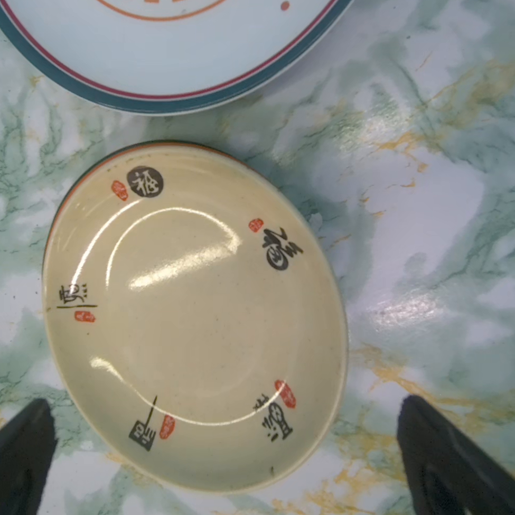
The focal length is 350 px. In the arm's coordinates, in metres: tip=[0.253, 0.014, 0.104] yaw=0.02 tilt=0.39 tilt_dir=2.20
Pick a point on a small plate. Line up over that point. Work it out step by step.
Small plate: pixel (197, 325)
Where the gripper would land: (255, 307)
Offset right in the image ≈ -0.029 m
Offset up in the image ≈ -0.014 m
Image right, in the arm's axes = (cos(yaw), sin(yaw)) = (cos(0.02), sin(0.02)) = (1.000, 0.020)
Image up, in the arm's axes = (-sin(yaw), cos(yaw)) = (-0.020, 1.000)
Move = offset right × image right + offset up × image up = -0.029 × (1.000, 0.020) + (-0.014) × (-0.020, 1.000) = (-0.029, -0.015) m
Target = tip + move = (0.253, 0.014) + (-0.029, -0.015) = (0.224, -0.001) m
Distance to move = √((-0.029)² + (-0.015)²) = 0.033 m
Lined up before the move (within 0.02 m)? 0.033 ≥ 0.02, so no
